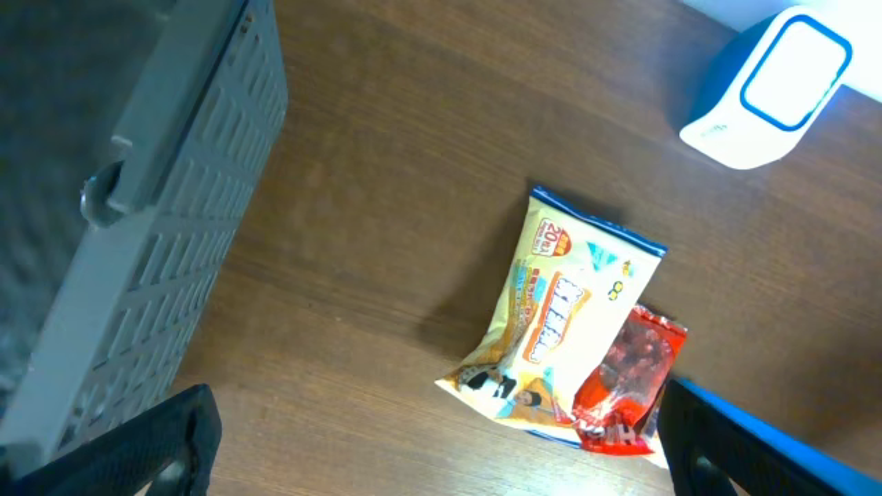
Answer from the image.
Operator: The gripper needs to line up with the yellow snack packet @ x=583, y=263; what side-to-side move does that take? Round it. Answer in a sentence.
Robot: The side-to-side move that centers the gripper on the yellow snack packet @ x=583, y=263 is 13 centimeters to the right.
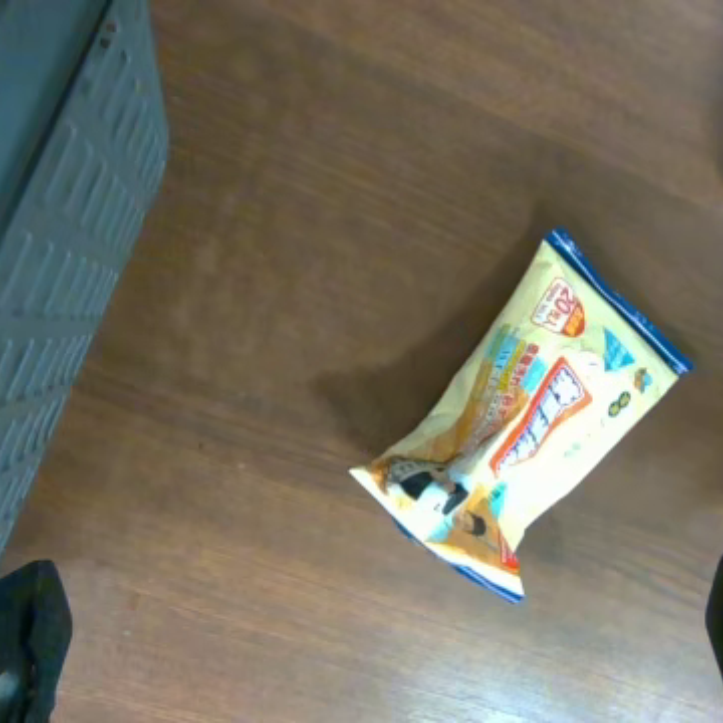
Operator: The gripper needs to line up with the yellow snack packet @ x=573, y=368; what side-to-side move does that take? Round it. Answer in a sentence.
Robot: The side-to-side move that centers the gripper on the yellow snack packet @ x=573, y=368 is 11 centimeters to the right.
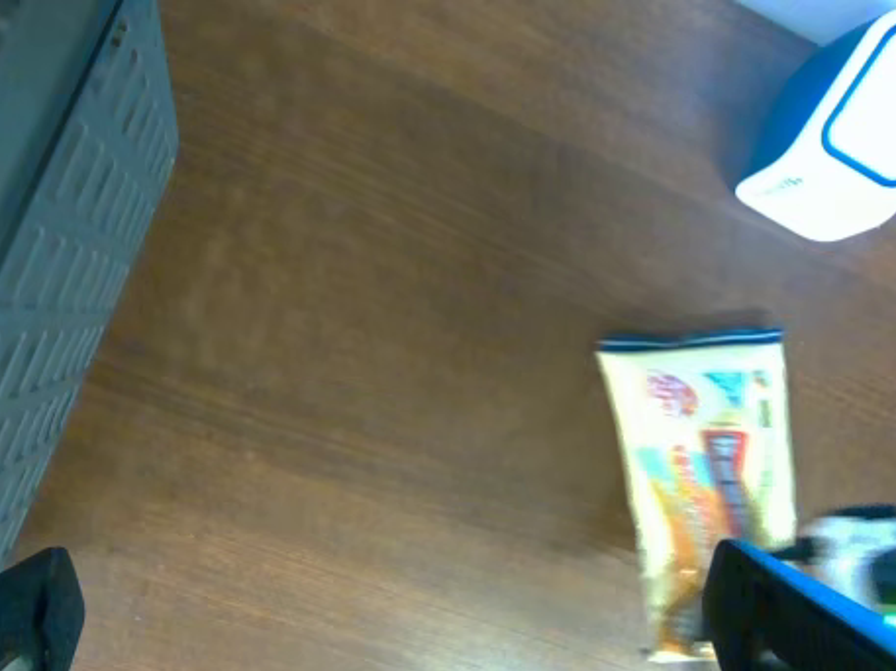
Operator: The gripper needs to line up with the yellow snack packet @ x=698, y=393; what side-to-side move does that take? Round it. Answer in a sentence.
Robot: The side-to-side move that centers the gripper on the yellow snack packet @ x=698, y=393 is 21 centimeters to the right.
